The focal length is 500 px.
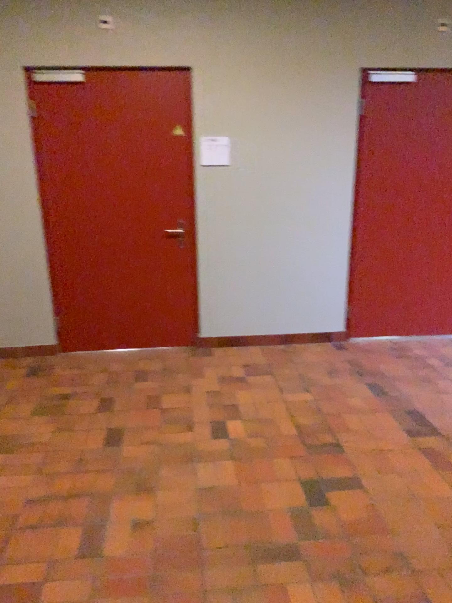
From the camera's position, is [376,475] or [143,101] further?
[143,101]

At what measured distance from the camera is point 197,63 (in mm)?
3646

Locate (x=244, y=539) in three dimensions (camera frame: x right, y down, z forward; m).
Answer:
(0.08, 1.04, 2.13)

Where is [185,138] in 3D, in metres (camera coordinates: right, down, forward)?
(-0.30, -1.18, 3.81)

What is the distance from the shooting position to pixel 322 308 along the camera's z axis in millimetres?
4277

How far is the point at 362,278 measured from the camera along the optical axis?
4258mm

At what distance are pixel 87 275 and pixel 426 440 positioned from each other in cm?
272

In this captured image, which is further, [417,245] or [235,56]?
[417,245]

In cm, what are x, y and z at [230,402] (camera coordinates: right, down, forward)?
(4, 71, 330)

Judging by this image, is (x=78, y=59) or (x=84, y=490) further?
(x=78, y=59)

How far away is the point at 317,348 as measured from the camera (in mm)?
4168

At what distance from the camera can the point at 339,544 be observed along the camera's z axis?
2.09m

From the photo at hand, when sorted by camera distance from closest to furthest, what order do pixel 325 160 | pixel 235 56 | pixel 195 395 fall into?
pixel 195 395, pixel 235 56, pixel 325 160

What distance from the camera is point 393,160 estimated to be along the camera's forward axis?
13.1 ft

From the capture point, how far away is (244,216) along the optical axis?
4.00m

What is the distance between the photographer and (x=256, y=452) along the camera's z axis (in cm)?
275

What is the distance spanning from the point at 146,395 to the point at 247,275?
1.33m

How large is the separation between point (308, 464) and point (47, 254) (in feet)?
8.34

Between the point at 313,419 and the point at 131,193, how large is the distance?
2.16 m

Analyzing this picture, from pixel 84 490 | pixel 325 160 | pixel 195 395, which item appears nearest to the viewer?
pixel 84 490

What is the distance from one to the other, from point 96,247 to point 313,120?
1.95 metres

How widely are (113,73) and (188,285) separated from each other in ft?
5.54

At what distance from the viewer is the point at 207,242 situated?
4031 millimetres
